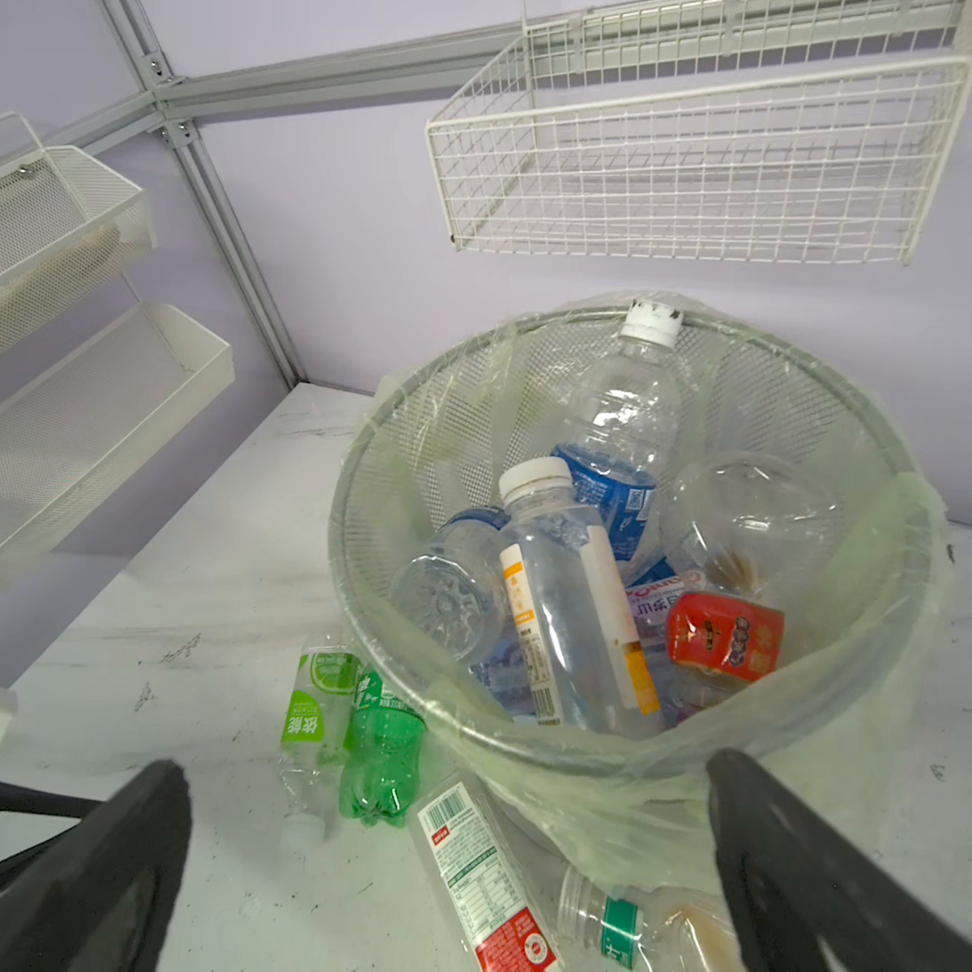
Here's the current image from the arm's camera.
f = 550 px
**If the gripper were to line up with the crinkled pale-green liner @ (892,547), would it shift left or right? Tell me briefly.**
Going by the photo, right.

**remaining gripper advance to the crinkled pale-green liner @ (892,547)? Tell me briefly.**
It's 11.1cm.

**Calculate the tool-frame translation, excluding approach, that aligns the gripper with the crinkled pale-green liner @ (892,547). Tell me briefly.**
Move the gripper 17.5cm right and 3.1cm down.

